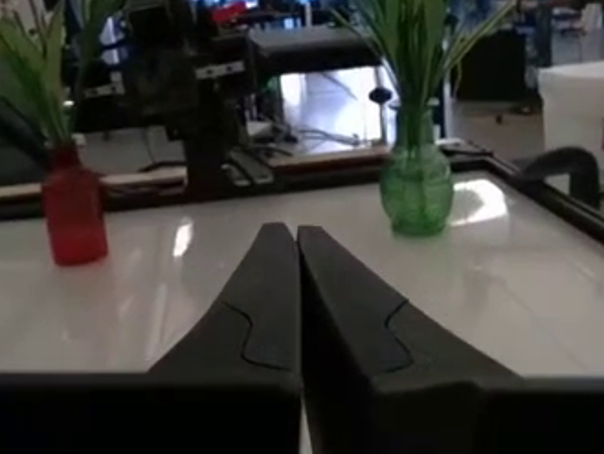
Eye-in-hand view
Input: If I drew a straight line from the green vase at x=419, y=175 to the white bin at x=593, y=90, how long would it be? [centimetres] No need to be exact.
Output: The 3D distance between the green vase at x=419, y=175 and the white bin at x=593, y=90 comes to 266cm.
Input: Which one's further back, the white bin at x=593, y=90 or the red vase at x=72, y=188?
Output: Seen from the camera, of the white bin at x=593, y=90 and the red vase at x=72, y=188 the further one is the white bin.
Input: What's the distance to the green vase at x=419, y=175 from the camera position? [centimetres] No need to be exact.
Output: The green vase at x=419, y=175 sits 59cm from the camera.
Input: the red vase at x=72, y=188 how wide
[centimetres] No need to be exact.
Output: The true width of the red vase at x=72, y=188 is 6cm.
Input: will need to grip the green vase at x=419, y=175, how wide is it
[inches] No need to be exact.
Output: Edge to edge, the green vase at x=419, y=175 spans 3in.
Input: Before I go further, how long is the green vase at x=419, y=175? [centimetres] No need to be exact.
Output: Tip to tip, the green vase at x=419, y=175 measures about 13cm.
